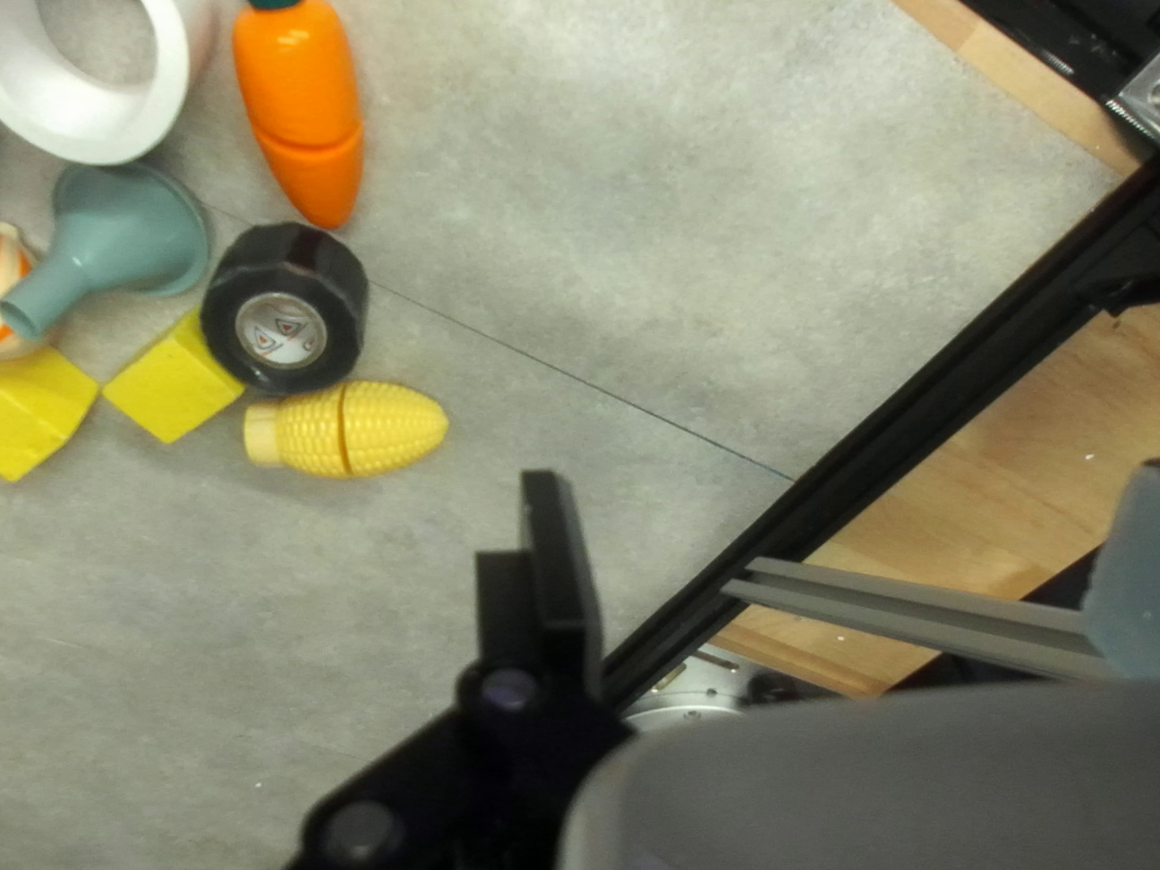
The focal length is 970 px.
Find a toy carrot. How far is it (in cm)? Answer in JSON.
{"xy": [318, 176], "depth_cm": 29.6}
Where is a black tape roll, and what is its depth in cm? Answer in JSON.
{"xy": [288, 287], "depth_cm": 32.1}
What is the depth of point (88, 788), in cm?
61.3
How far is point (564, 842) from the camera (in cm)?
7.7
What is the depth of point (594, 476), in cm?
41.9
